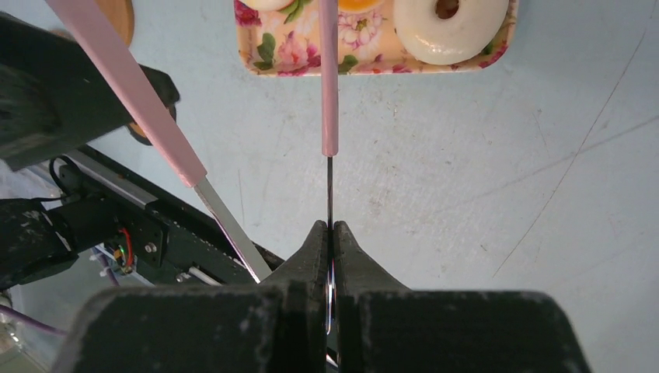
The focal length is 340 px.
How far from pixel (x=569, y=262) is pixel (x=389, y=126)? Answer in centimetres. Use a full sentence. Going straight from pixel (x=389, y=126) to pixel (x=569, y=262) covers 17.0 cm.
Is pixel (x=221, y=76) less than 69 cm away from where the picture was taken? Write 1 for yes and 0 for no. 1
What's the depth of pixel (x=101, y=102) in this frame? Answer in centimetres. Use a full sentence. The camera is separated from pixel (x=101, y=102) by 13.7 cm.
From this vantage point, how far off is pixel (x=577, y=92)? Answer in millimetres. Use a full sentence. The z-distance from the camera to pixel (x=577, y=92) is 216 mm.
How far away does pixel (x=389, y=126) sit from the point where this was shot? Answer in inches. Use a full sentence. From where the picture was taken, pixel (x=389, y=126) is about 10.7 in away.
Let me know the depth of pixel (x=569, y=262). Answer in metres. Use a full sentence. The range from the camera to pixel (x=569, y=262) is 0.248 m.
